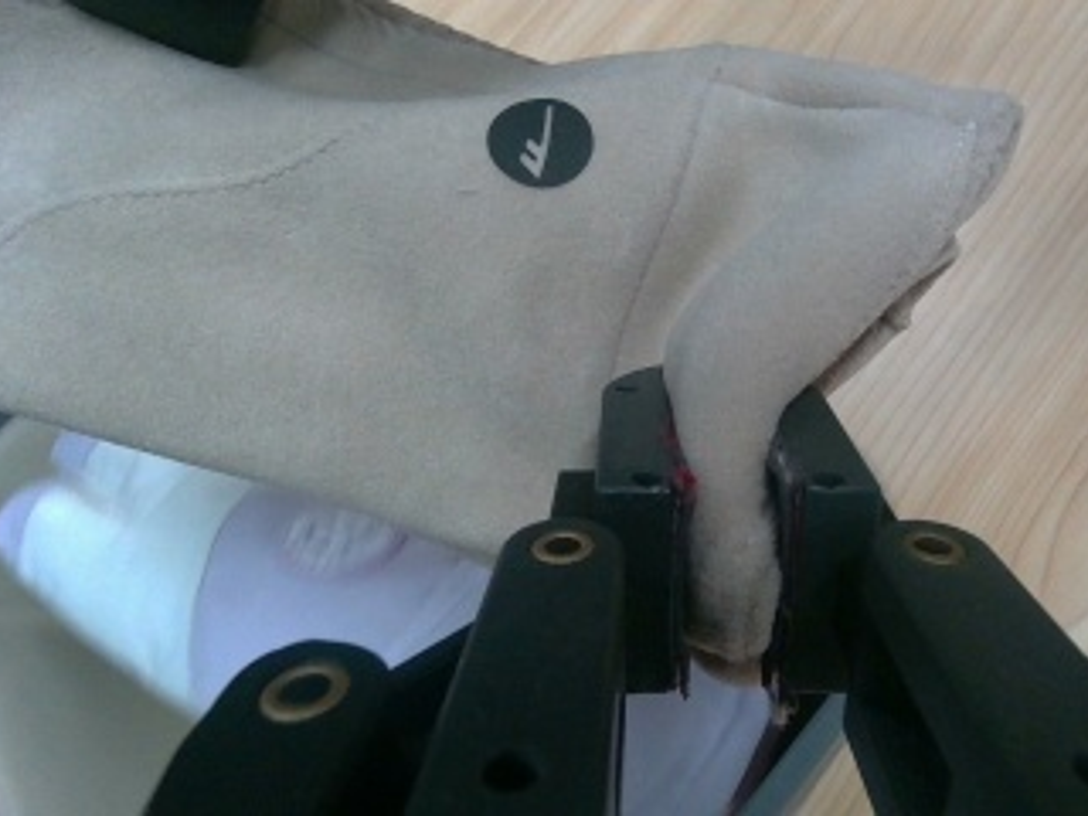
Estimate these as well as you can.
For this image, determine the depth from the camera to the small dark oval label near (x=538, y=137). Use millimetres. 111 millimetres
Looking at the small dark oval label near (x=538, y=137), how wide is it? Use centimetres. 1.6 centimetres
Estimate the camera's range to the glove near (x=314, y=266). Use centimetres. 10.3 centimetres
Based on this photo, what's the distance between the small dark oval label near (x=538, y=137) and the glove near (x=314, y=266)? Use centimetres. 3.8 centimetres
